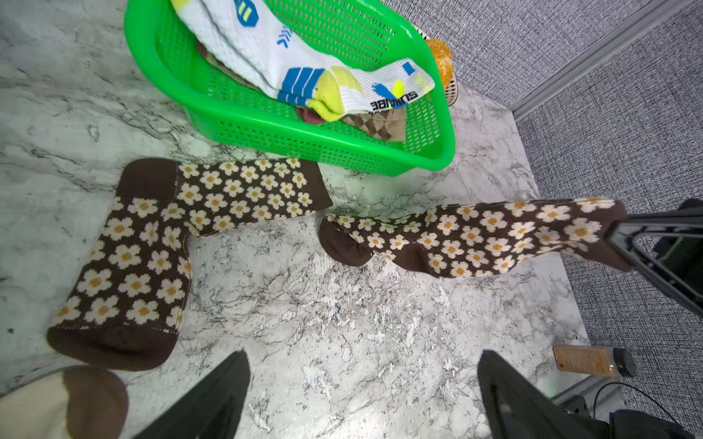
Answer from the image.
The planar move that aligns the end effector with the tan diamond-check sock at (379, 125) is 0.036 m to the right and 0.040 m up.
